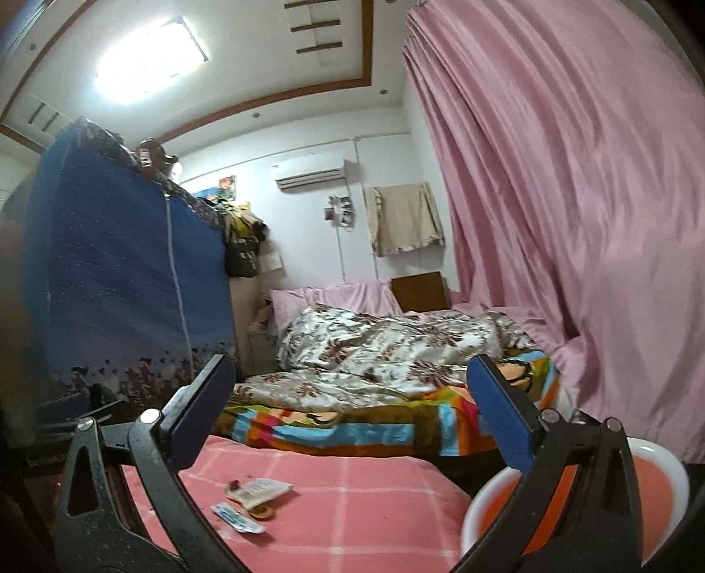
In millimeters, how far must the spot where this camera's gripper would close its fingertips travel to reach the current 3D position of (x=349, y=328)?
1307

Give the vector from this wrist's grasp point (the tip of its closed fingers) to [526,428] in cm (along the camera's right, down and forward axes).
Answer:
(5.6, 1.0, -6.7)

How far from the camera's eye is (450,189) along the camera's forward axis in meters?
1.840

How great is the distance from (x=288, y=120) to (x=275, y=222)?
1.466m

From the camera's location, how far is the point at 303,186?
9.718 feet

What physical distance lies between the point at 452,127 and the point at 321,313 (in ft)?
4.701

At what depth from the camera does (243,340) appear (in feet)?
7.200

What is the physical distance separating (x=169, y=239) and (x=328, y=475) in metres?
1.503

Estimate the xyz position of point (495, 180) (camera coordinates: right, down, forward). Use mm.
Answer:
(750, -502, 1148)

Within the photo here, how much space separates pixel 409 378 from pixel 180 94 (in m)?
3.629

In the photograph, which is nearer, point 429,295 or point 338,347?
point 338,347

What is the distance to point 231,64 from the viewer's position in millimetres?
2036

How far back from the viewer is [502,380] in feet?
0.281

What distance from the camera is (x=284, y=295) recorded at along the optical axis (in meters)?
2.574

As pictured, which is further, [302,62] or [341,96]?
[341,96]

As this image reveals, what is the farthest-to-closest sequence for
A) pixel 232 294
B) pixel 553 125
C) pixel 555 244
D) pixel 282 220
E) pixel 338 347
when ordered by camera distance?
pixel 282 220 > pixel 232 294 > pixel 338 347 > pixel 555 244 > pixel 553 125

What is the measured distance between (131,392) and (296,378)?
762mm

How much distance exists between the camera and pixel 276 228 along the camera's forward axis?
9.587 ft

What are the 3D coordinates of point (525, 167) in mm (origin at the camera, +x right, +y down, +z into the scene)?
(843, -536, 995)

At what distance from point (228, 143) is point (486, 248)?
134.96 inches

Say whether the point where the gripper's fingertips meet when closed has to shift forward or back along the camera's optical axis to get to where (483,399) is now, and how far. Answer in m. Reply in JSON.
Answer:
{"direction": "back", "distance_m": 0.036}

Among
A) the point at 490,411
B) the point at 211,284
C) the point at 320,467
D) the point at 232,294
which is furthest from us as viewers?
the point at 232,294

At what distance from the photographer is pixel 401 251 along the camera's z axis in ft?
8.936

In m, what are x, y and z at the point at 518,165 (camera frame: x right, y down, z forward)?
(0.852, -0.569, 1.059)

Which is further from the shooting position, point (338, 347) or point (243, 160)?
point (243, 160)

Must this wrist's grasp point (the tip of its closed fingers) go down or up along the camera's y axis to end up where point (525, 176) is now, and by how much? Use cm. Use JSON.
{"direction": "up", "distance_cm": 53.4}

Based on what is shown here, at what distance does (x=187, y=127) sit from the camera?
272.8 centimetres
